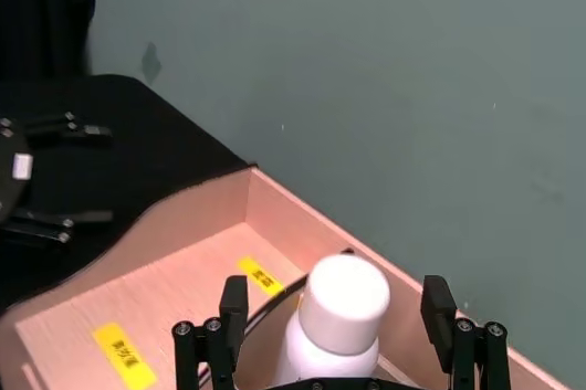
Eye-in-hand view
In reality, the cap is 33 mm wide.
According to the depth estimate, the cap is 175 mm from the camera.
